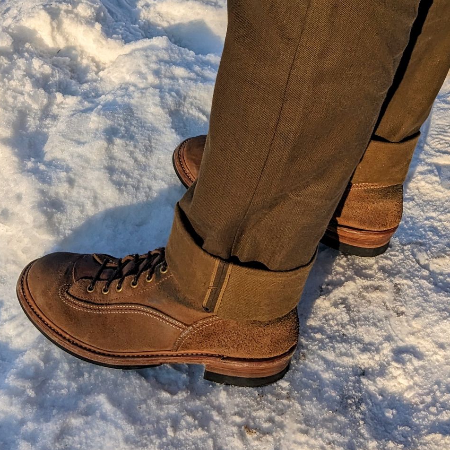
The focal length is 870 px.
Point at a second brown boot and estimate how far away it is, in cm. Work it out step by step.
Location: (347, 221)
Edge pixels: (172, 155), (397, 228)
Size in the image = sqrt((397 - 172)**2 + (228 - 155)**2) = 237 px
True size ~ 28.7 cm
Depth = focal length * true size / size in the image = 870 * 28.7 / 237 = 105.4 cm
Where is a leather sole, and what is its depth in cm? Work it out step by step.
Location: (155, 359)
Edge pixels: (21, 307), (282, 377)
Size in the image = sqrt((282 - 21)**2 + (377 - 307)**2) = 270 px
True size ~ 29.0 cm
Depth = focal length * true size / size in the image = 870 * 29.0 / 270 = 93.4 cm
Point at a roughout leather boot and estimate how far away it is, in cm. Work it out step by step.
Location: (167, 310)
Edge pixels: (17, 292), (296, 328)
Size in the image = sqrt((296 - 17)**2 + (328 - 292)**2) = 281 px
True size ~ 29.8 cm
Depth = focal length * true size / size in the image = 870 * 29.8 / 281 = 92.3 cm
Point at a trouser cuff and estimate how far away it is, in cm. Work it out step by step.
Location: (229, 281)
Edge pixels: (166, 255), (295, 305)
Size in the image = sqrt((295 - 166)**2 + (305 - 255)**2) = 138 px
True size ~ 13.5 cm
Depth = focal length * true size / size in the image = 870 * 13.5 / 138 = 85.1 cm
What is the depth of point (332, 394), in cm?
96.1
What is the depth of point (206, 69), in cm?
131.6
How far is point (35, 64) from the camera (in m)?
1.26
